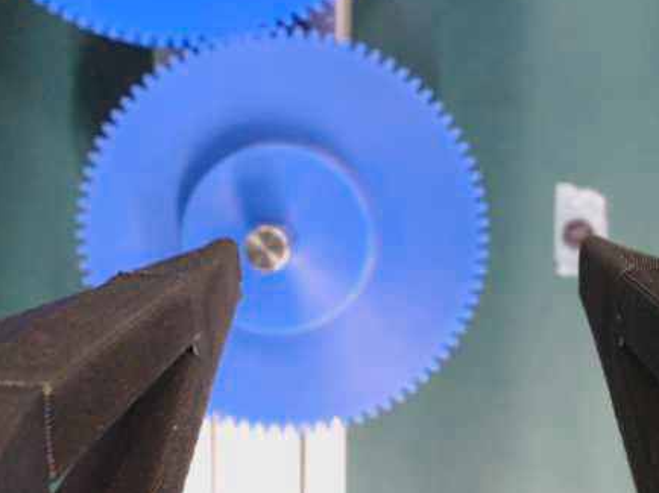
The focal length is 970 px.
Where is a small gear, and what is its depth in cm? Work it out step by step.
Pixel: (283, 229)
Edges: (148, 77), (435, 368)
Apparent span = sqrt((435 - 148)^2 + (368 - 77)^2) = 409 px
Physical span ≈ 11.5 cm
Distance from the camera = focal length * physical span / apparent span = 970 * 11.5 / 409 = 27.3 cm
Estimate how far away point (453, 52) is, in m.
0.319
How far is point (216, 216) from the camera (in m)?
0.263
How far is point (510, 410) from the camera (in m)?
0.330
